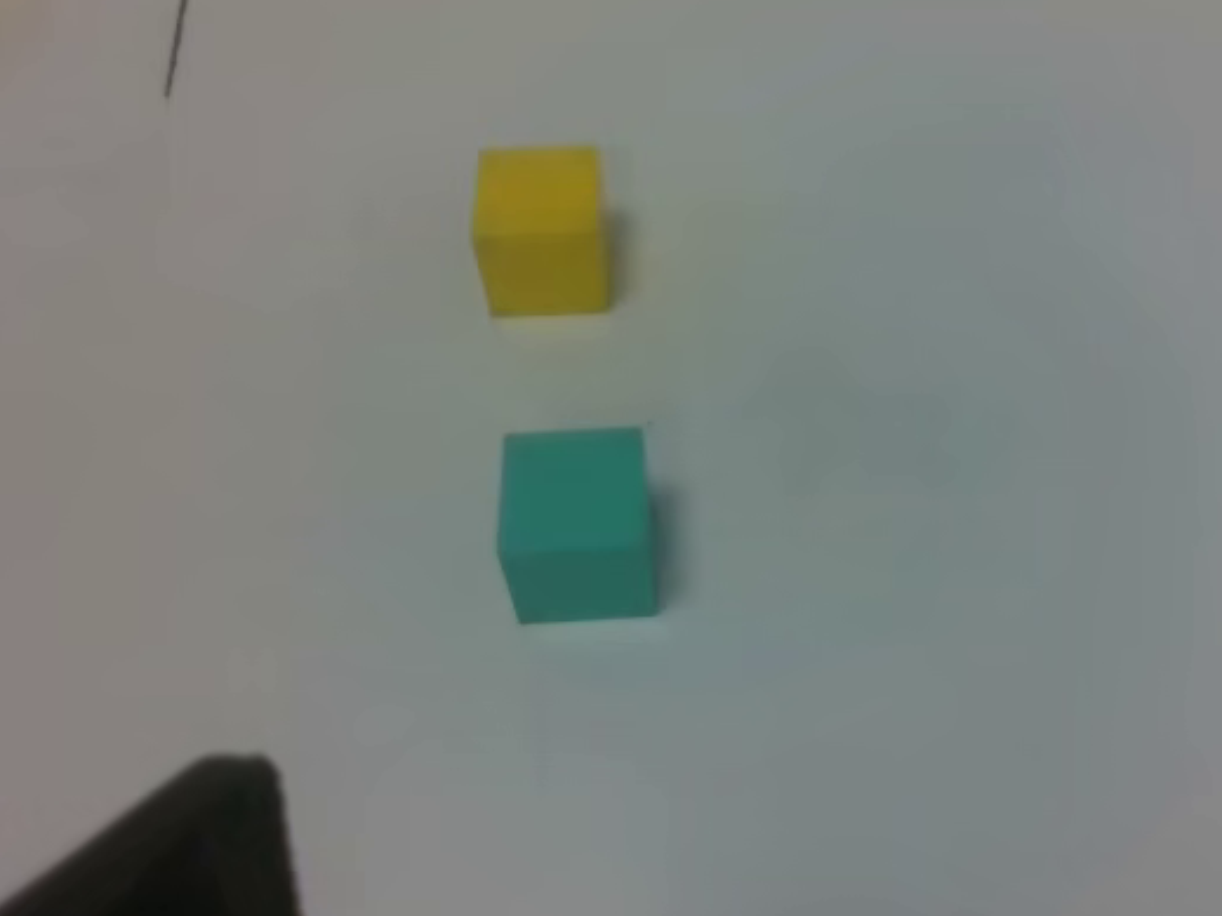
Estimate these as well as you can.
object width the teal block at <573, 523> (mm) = 41
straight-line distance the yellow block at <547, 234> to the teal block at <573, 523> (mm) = 117
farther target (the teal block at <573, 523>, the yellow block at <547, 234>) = yellow block
